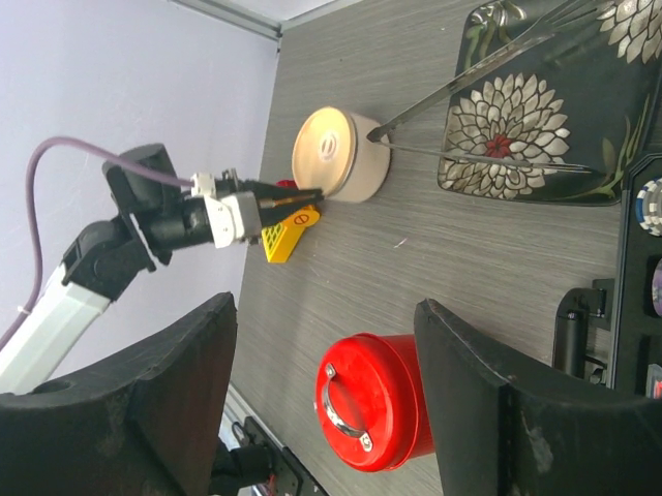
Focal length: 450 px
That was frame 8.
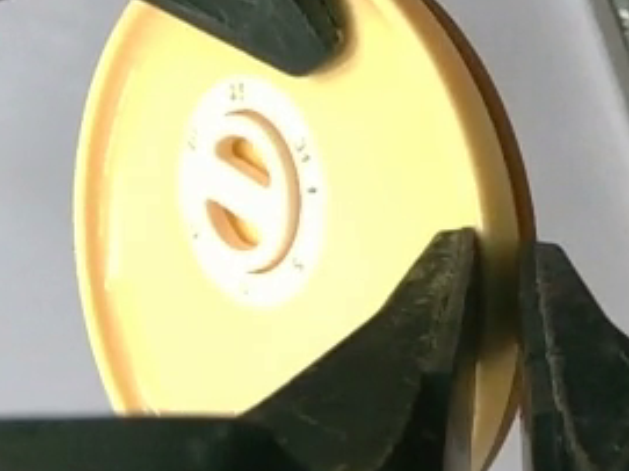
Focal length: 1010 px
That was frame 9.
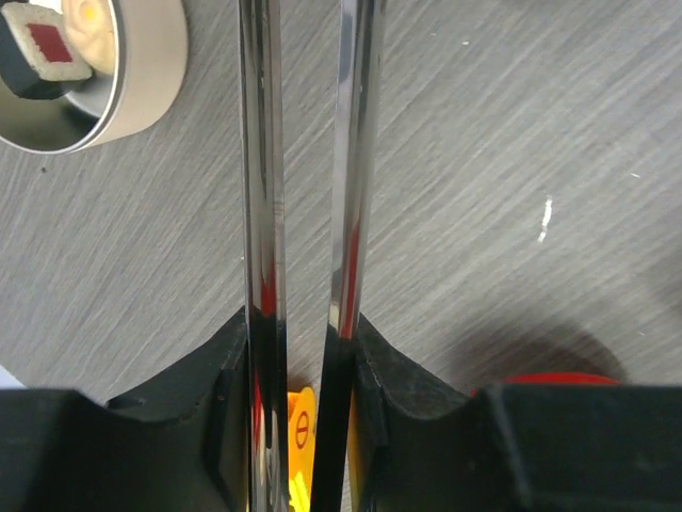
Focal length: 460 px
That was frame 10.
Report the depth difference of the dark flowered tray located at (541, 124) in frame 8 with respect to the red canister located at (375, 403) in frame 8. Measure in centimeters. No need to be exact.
7 cm farther.
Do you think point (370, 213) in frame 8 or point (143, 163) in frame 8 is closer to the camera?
The closer one is point (143, 163) in frame 8.
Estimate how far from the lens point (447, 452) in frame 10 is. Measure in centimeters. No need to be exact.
Roughly 4 cm.
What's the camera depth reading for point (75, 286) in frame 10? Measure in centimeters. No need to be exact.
34 cm, roughly.
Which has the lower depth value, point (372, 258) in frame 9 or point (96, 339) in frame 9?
Point (372, 258) in frame 9, it seems.
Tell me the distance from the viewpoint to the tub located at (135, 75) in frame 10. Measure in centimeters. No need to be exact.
I'd estimate 21 cm.
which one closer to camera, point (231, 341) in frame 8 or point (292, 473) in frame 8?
Point (231, 341) in frame 8 is closest.
